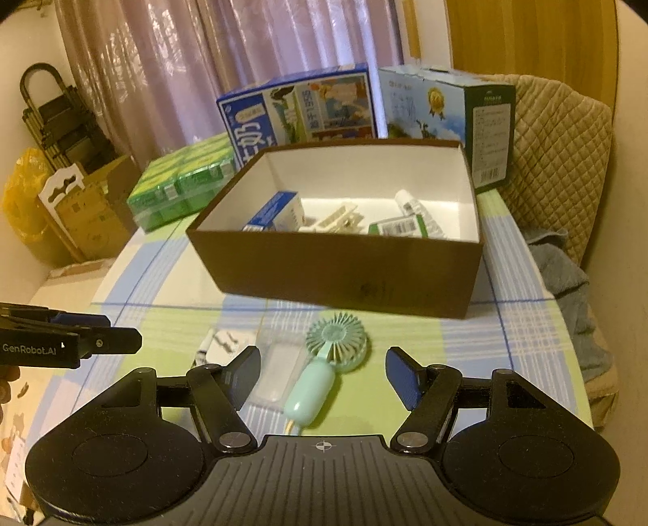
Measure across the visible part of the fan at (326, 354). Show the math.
Actual span ~ 12.0 cm
Endpoints: (283, 407), (358, 318)
Span in the image = sqrt((358 - 283)**2 + (407 - 318)**2) = 116 px
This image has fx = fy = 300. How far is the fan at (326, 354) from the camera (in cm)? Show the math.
Distance = focal length * actual span / span in the image = 300 * 12.0 / 116 = 31.0 cm
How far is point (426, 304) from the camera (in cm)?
32.3
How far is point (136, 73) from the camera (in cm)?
114.3
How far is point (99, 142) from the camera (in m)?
1.440
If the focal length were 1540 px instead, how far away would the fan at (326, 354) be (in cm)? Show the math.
Distance = focal length * actual span / span in the image = 1540 * 12.0 / 116 = 159.3 cm
